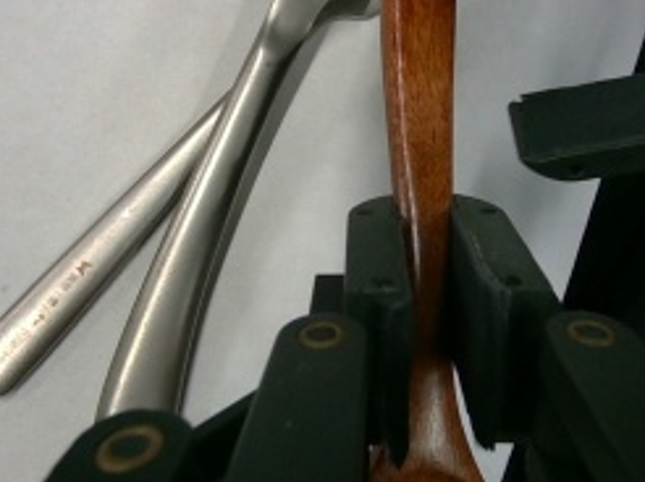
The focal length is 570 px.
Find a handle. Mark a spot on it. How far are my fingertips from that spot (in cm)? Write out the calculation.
Where the fingertips would meet: pixel (422, 243), depth ≈ 11.4 cm
Handle: pixel (32, 326), depth ≈ 13.4 cm
Forward = object depth - fingertip depth = 13.4 - 11.4 = 2.0 cm
Right of the fingertips ≈ -9.1 cm
Down from the fingertips ≈ 2.1 cm
Total distance = √(forward² + right² + down²) = √(2.0² + (-9.1)² + 2.1²) = 9.6 cm
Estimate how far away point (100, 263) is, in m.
0.141
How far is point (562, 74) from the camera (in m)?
0.186
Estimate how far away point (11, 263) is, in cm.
13.7
